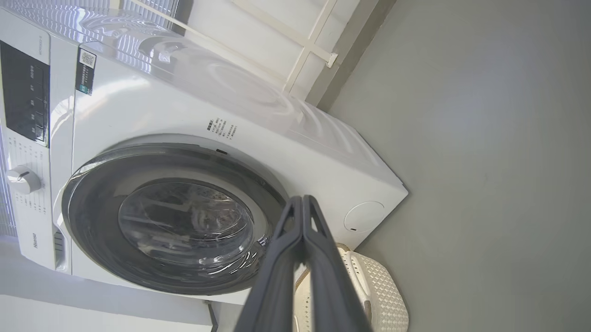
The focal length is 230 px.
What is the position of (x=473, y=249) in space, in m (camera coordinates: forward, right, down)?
(0.388, 0.315, 0.149)

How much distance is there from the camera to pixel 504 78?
42.9cm

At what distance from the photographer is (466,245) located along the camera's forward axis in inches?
15.80

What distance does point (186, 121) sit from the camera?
1.211 ft

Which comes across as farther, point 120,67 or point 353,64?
point 353,64

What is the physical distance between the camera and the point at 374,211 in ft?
1.804

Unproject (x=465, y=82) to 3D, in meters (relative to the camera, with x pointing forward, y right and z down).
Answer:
(0.506, 0.391, -0.189)

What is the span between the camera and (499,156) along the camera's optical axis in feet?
1.303

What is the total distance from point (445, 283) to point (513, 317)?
0.365ft

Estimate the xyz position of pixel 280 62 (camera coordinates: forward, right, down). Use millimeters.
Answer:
(1051, -66, -478)

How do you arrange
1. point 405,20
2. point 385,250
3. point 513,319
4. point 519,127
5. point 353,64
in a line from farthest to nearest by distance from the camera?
1. point 353,64
2. point 405,20
3. point 385,250
4. point 519,127
5. point 513,319

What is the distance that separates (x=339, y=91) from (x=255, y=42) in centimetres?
43.7

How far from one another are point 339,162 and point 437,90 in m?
0.356

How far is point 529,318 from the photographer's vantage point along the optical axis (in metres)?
0.291

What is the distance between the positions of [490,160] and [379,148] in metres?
0.317

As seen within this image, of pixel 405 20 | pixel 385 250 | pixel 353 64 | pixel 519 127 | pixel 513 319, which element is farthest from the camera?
pixel 353 64

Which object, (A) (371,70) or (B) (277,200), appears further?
(A) (371,70)

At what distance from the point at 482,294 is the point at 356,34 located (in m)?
0.964

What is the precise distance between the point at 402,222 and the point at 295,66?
0.816 meters

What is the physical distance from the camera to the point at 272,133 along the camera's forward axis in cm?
39.9

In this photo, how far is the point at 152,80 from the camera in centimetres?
32.8

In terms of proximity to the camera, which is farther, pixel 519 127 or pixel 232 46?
pixel 232 46

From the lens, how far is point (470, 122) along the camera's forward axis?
46.6cm
